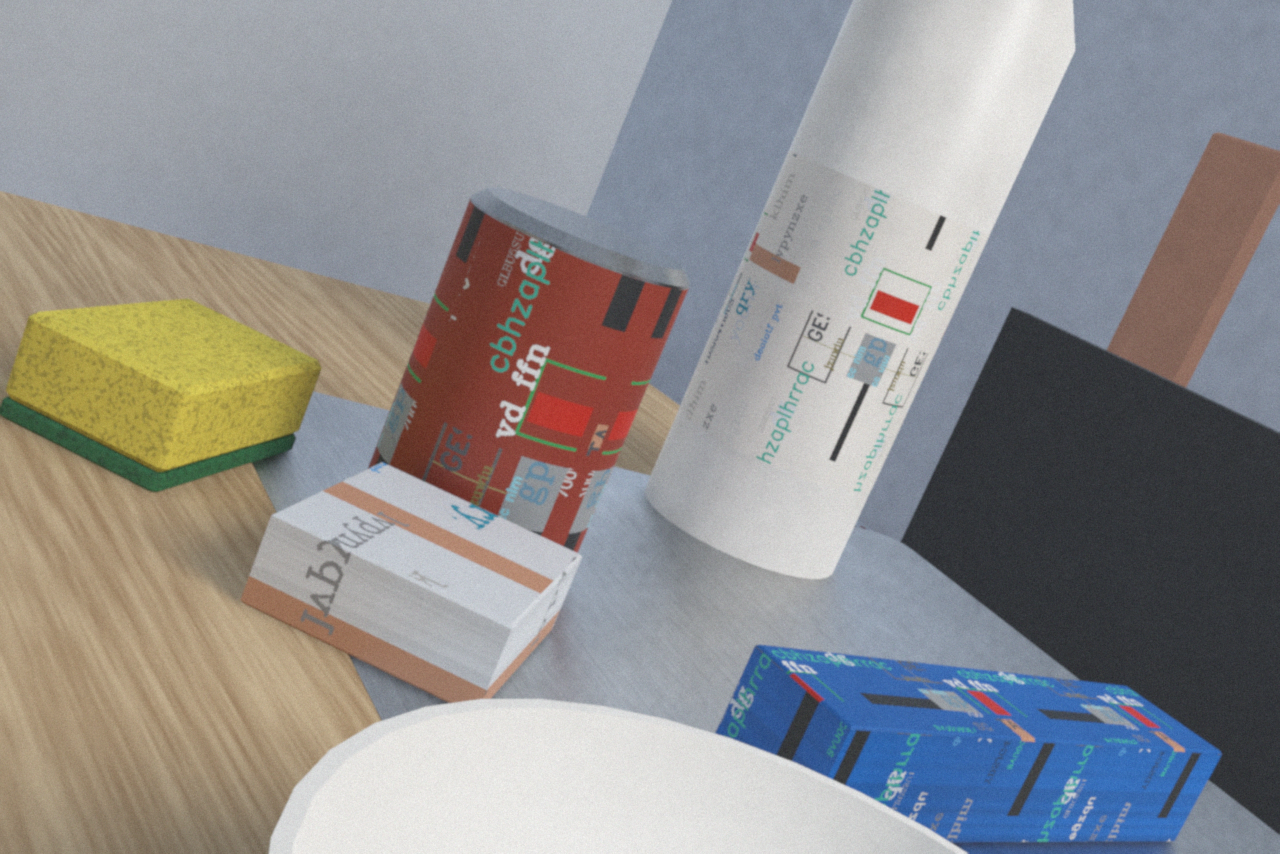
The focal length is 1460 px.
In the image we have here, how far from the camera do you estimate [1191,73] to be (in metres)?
4.14

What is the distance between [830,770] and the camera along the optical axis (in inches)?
14.32

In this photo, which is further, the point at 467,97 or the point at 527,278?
the point at 467,97

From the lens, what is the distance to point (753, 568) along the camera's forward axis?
0.58m

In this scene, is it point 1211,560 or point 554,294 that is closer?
point 554,294

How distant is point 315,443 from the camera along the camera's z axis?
1.687 feet

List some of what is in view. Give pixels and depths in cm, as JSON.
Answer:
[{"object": "sponge", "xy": [158, 389], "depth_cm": 41.1}]

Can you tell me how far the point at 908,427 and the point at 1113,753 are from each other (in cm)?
428.9

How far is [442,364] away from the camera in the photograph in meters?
0.44

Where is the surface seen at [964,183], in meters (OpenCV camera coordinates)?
(0.123, -0.092, 0.556)

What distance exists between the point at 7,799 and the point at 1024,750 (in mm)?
265

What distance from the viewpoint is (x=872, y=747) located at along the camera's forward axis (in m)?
0.37

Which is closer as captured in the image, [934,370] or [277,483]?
[277,483]

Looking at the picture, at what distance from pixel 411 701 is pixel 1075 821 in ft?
0.69

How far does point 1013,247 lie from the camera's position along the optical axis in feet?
14.68

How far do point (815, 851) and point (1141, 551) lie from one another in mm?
765

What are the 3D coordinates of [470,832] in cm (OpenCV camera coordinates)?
(-3.0, 7.1, 25.5)

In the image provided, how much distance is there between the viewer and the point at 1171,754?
0.45 meters
